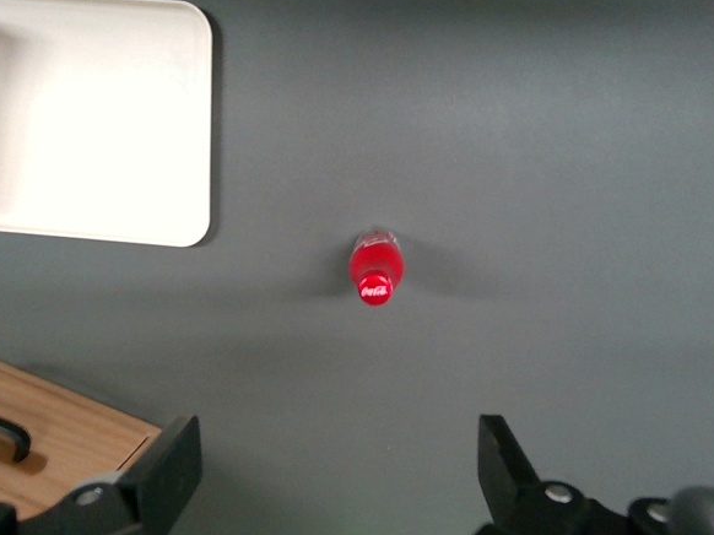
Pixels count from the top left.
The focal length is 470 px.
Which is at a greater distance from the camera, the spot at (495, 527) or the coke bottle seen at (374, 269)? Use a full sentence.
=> In this photo, of the spot at (495, 527) and the coke bottle seen at (374, 269), the more distant one is the coke bottle seen at (374, 269).
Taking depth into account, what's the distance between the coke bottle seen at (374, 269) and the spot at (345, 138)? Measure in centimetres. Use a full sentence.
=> As the crow flies, the coke bottle seen at (374, 269) to the spot at (345, 138) is 20.8 cm.
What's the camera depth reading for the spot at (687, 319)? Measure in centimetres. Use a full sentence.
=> The spot at (687, 319) has a depth from the camera of 55.3 cm.
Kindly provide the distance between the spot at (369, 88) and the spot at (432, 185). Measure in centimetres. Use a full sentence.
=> Taking depth into account, the spot at (369, 88) and the spot at (432, 185) are 12.7 cm apart.
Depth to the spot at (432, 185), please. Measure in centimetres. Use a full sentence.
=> The camera sees the spot at (432, 185) at a depth of 53.4 cm.
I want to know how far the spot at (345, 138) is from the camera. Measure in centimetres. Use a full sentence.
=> The camera sees the spot at (345, 138) at a depth of 52.8 cm.
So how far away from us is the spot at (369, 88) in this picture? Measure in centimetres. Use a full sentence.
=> In this image, the depth of the spot at (369, 88) is roughly 51.7 cm.
